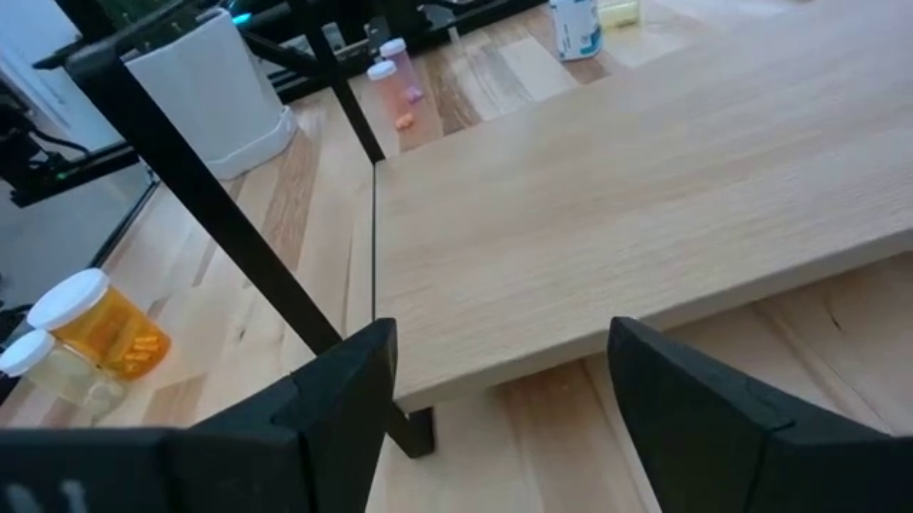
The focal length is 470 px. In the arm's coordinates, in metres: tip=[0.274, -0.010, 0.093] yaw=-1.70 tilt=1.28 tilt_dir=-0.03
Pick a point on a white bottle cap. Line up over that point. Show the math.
White bottle cap: pixel (77, 292)
Going straight down, the gripper lands at: (556, 455)
Error right in the picture ≈ -0.266 m
Error up in the picture ≈ 0.132 m
Picture right, in the arm's axes = (cos(yaw), sin(yaw)) = (cos(-1.70), sin(-1.70)) = (-0.129, -0.992)
Picture up, in the arm's axes = (-sin(yaw), cos(yaw)) = (0.992, -0.129)
Move = error right × picture right + error up × picture up = -0.266 × (-0.129, -0.992) + 0.132 × (0.992, -0.129) = (0.165, 0.247) m
Target = tip + move = (0.274, -0.010) + (0.165, 0.247) = (0.439, 0.237) m
Distance to move = √(0.165² + 0.247²) = 0.297 m
Lined up to begin with (within 0.02 m)? 0.297 ≥ 0.02, so no
